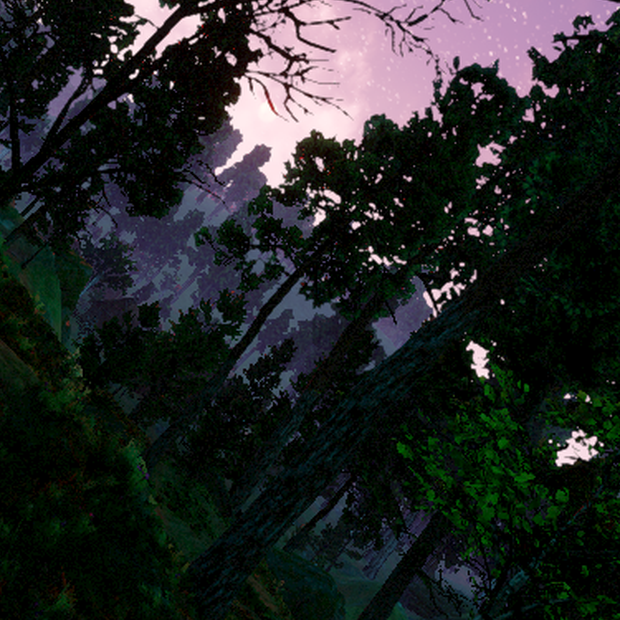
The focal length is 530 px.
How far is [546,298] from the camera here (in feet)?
155

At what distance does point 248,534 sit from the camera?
1247 centimetres

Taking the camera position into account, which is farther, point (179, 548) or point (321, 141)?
point (321, 141)

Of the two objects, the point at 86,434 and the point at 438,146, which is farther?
the point at 438,146

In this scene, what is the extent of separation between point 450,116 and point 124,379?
1837cm

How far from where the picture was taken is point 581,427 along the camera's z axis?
53.8ft

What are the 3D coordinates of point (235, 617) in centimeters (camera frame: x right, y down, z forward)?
(-205, 771, 1472)

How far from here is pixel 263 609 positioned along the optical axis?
63.1ft

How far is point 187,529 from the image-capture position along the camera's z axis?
2152 centimetres

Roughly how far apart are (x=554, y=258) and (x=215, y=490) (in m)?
31.1

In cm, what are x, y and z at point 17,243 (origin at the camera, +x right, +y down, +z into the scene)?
(-2787, -629, 4670)

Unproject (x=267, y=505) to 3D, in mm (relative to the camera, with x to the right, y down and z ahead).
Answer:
(-1071, 4254, 12605)

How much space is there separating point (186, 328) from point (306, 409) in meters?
13.7

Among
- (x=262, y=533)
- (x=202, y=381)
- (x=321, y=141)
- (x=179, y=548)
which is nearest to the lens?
(x=262, y=533)

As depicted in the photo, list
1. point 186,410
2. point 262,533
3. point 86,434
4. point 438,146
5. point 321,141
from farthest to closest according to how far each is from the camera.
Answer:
1. point 438,146
2. point 186,410
3. point 321,141
4. point 262,533
5. point 86,434

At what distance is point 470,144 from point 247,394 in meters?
60.2

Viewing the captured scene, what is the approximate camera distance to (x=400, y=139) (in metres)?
24.3

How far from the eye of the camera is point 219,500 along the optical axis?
40.3m

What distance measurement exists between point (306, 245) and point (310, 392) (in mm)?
20500

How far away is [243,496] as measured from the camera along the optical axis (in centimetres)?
4331

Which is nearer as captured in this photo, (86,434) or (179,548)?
(86,434)

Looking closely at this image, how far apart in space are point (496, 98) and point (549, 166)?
1014cm

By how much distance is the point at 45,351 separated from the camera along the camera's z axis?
30.6 feet
